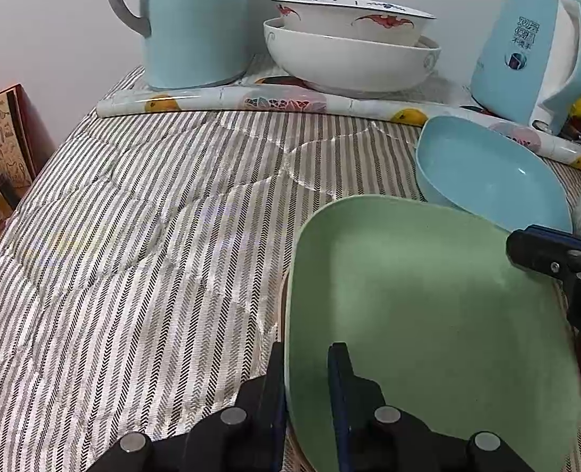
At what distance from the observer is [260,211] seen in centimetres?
22.1

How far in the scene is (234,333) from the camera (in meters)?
0.164

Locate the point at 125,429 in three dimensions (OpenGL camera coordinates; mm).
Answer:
(-84, -92, -126)

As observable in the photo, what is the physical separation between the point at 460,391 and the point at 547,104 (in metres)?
0.351

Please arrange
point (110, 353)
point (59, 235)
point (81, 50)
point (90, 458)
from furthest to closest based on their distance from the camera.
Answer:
point (81, 50) > point (59, 235) > point (110, 353) > point (90, 458)

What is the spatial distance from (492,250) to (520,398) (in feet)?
0.272

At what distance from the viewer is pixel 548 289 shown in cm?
13.3

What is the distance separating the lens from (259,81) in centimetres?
35.9

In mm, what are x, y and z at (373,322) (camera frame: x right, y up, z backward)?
(37, -39, -142)

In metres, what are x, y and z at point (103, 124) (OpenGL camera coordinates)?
(-0.206, 0.126, -0.303)

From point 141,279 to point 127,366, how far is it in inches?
2.14

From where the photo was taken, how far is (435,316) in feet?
0.480

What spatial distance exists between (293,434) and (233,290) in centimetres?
10.3

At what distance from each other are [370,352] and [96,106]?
0.369 m

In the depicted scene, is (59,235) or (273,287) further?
(59,235)

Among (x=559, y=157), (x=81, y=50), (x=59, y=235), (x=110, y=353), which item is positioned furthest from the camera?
(x=81, y=50)

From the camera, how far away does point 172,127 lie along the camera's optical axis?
29.2 cm

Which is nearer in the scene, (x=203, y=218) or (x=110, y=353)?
(x=110, y=353)

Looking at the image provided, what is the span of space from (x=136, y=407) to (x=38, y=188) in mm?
235

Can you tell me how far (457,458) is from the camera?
0.057 m

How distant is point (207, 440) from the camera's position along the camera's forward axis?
0.063m

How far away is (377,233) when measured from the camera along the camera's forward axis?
163 millimetres

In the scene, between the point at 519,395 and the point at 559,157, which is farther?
the point at 559,157
